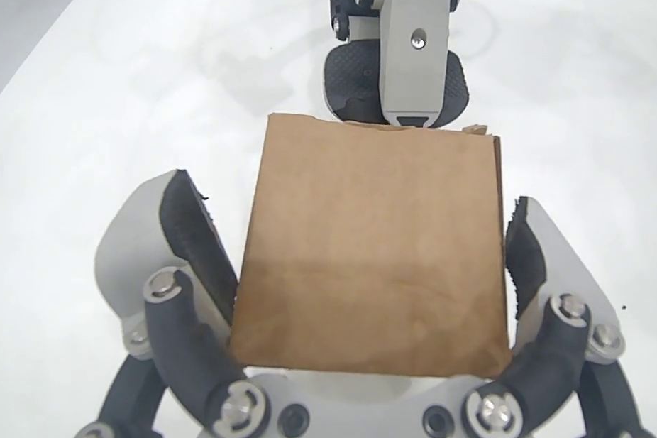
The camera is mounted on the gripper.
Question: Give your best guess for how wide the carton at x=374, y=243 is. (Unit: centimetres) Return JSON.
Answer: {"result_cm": 8.0}

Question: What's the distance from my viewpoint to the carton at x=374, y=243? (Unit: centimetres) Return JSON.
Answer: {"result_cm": 10.4}

